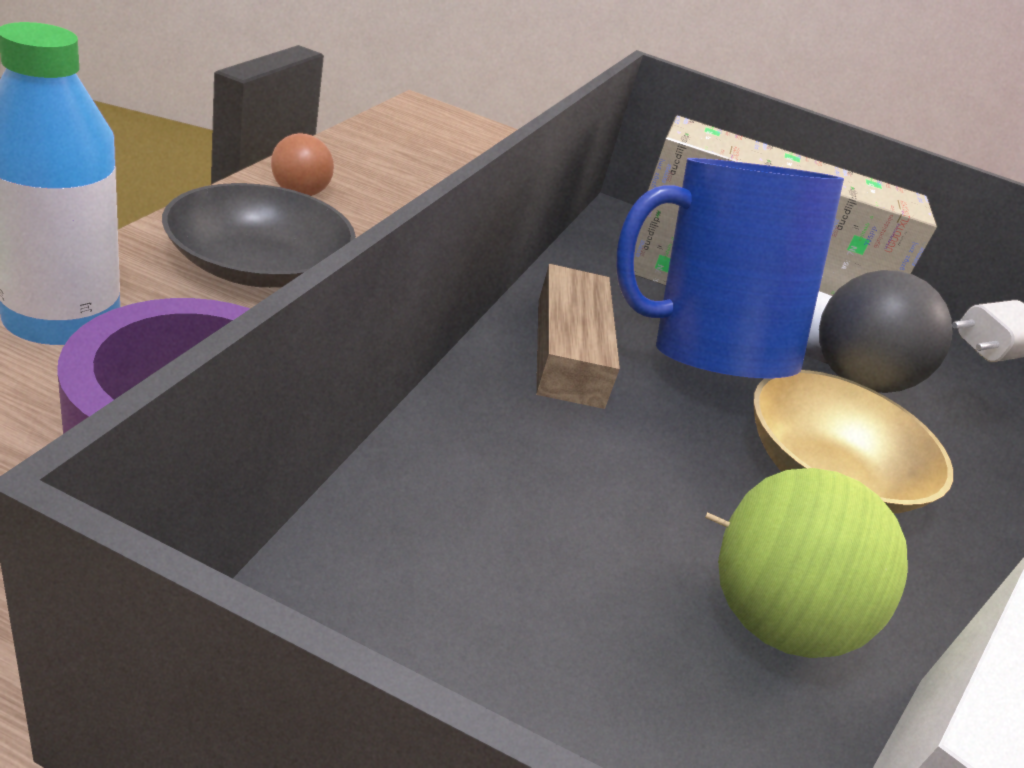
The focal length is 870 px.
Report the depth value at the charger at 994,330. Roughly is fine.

around 50 cm

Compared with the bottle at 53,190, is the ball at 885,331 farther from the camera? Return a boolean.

true

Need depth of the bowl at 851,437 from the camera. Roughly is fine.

around 51 cm

